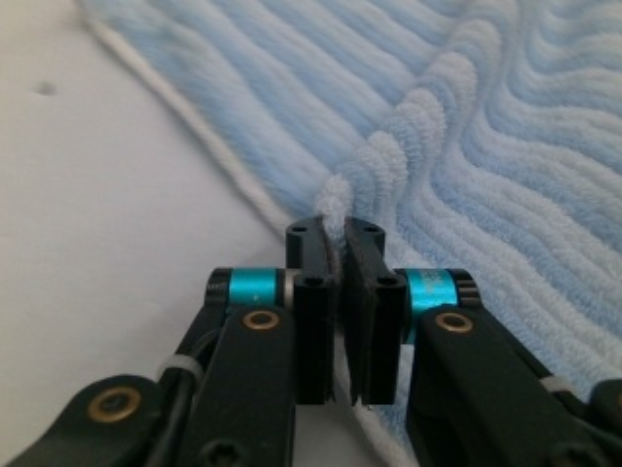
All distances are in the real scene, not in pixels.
the point at (84, 129) → the point at (290, 285) length: 9.8 cm
the towel near (498, 146) depth value: 14.4 cm
the point at (162, 312) depth estimate: 10.8 cm
depth diff the point at (193, 162) - the point at (290, 285): 5.1 cm
distance the point at (574, 331) to the towel near (498, 146): 6.8 cm
